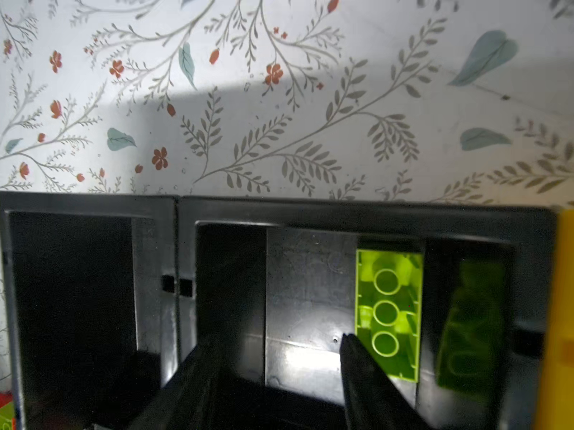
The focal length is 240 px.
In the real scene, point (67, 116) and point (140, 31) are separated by 103 millimetres, point to point.
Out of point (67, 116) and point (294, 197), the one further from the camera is point (67, 116).
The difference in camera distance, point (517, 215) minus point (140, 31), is -120 millimetres.
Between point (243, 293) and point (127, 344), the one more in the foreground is point (243, 293).
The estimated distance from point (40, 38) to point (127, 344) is 272 millimetres.
